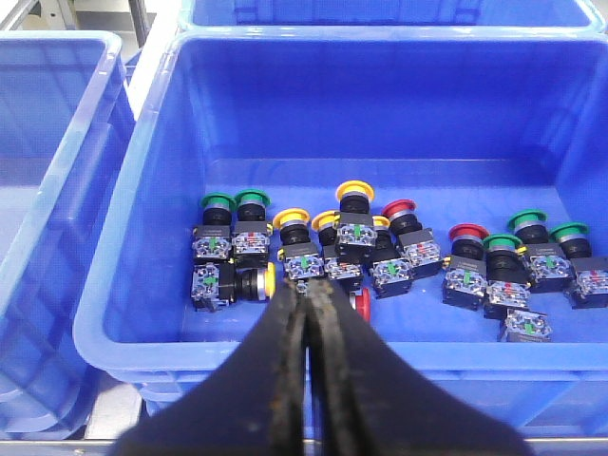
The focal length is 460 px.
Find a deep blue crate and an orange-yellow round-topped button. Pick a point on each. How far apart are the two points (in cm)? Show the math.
Deep blue crate: pixel (568, 14), depth ≈ 49.9 cm
Orange-yellow round-topped button: pixel (351, 185), depth ≈ 46.3 cm
Difference in the image plane ≈ 29.7 cm
Depth difference = 49.9 - 46.3 = 3.6 cm
Distance = √(difference in the image plane² + depth difference²) = √(29.7² + 3.6²) = 29.9 cm
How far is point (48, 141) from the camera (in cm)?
53.1
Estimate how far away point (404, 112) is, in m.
0.506
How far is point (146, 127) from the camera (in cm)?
35.6
